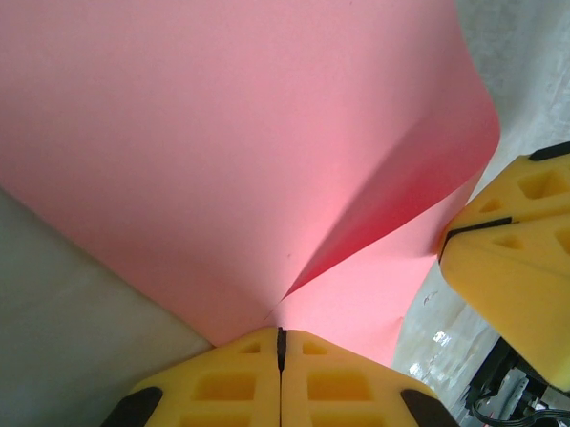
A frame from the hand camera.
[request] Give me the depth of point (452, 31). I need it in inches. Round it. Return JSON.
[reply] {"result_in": 4}
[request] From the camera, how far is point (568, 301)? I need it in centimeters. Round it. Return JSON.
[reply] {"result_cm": 8}
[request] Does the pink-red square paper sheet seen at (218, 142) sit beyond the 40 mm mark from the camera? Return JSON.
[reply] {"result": true}
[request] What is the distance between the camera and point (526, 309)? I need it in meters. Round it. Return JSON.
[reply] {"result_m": 0.09}
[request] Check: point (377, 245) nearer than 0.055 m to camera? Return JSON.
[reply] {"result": false}
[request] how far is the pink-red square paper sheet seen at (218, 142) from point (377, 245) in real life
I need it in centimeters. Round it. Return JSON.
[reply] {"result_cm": 7}
